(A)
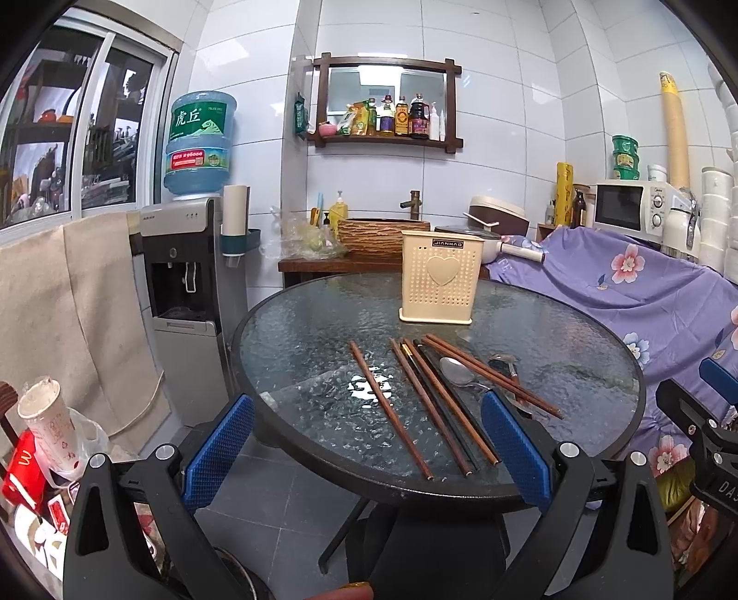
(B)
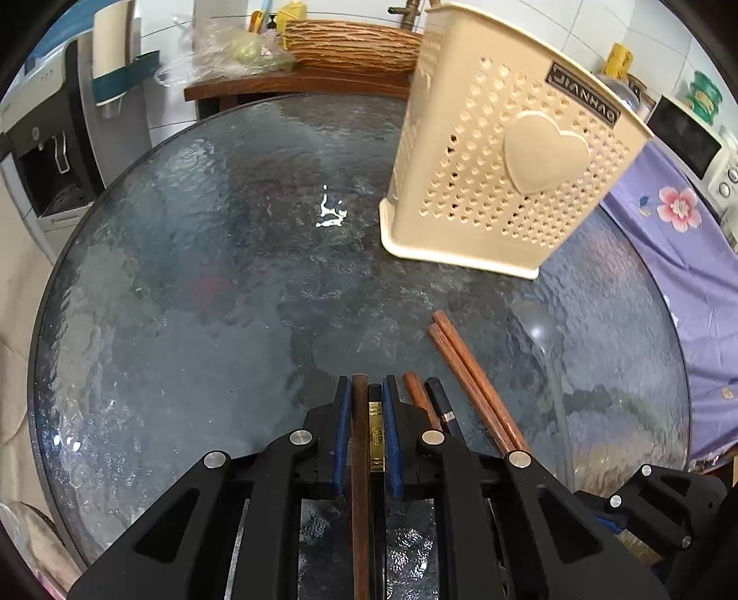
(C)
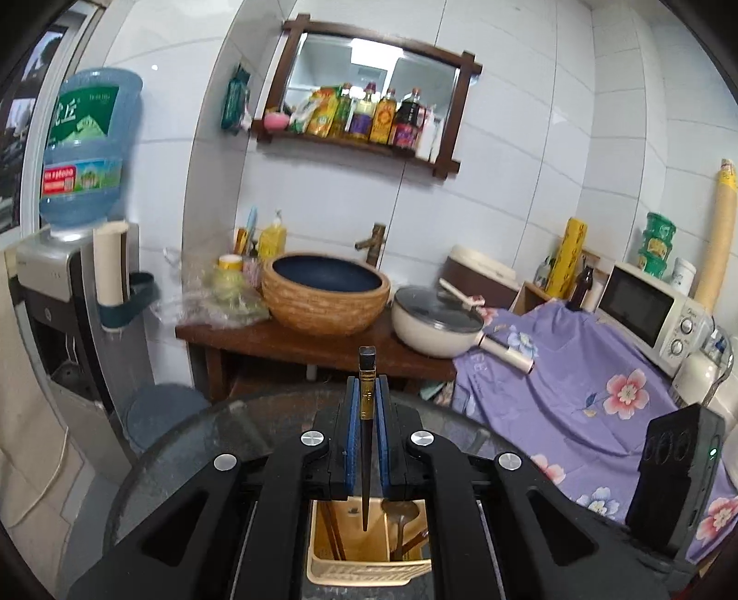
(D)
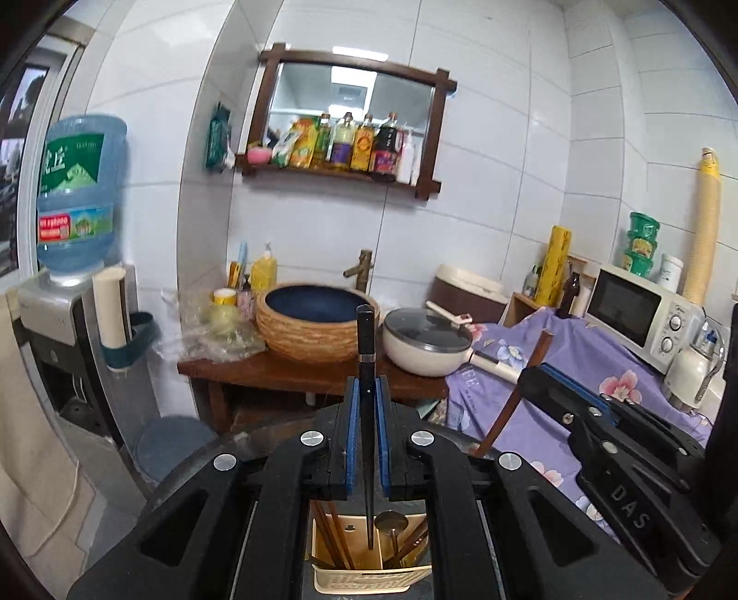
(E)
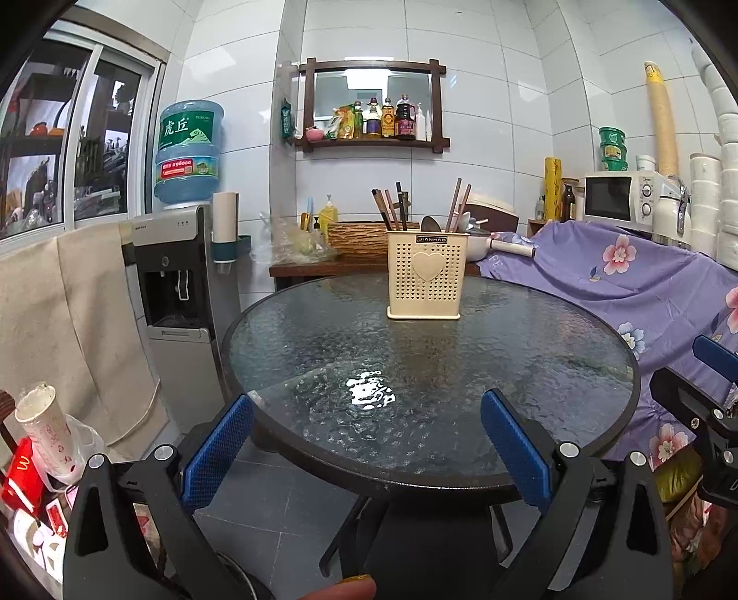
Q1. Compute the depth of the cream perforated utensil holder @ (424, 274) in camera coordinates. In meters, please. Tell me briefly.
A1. Depth: 0.478 m.

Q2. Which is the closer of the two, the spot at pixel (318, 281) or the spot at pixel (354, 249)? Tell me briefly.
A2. The spot at pixel (318, 281) is nearer the lens.

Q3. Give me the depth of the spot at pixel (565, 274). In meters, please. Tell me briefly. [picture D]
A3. 1.011 m, roughly.

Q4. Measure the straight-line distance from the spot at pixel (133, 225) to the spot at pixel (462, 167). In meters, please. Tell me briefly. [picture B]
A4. I'd say 0.244 m.

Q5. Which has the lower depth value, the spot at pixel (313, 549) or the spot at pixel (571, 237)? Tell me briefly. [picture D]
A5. The spot at pixel (313, 549) is the nearer one.

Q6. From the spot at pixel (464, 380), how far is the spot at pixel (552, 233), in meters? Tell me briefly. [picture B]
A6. 0.120 m or so.

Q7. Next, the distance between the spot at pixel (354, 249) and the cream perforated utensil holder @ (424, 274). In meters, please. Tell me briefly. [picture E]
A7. 0.621 m

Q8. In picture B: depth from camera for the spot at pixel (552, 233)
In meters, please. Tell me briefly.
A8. The depth is 0.160 m.

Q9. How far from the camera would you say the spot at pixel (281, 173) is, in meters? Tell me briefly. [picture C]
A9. It's about 0.924 m away.

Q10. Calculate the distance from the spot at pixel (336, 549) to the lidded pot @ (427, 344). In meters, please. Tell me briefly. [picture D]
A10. About 0.593 m, straight-line.

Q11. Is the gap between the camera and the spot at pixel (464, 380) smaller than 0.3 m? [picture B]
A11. Yes

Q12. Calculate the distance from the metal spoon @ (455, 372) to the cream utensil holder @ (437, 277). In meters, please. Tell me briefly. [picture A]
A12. About 0.193 m, straight-line.

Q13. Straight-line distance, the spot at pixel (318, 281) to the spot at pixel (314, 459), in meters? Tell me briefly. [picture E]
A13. Approximately 0.625 m.

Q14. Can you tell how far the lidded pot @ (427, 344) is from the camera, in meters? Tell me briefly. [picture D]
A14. 0.767 m.

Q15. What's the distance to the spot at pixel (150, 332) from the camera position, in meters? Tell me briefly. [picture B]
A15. 0.127 m from the camera.

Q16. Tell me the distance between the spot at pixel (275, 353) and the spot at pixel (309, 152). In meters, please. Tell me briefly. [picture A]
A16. Around 1.273 m.

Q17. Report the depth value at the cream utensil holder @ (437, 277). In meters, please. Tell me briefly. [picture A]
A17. Looks like 0.473 m.

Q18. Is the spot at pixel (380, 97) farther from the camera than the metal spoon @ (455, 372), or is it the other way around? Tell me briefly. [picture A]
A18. I'd go with the spot at pixel (380, 97).

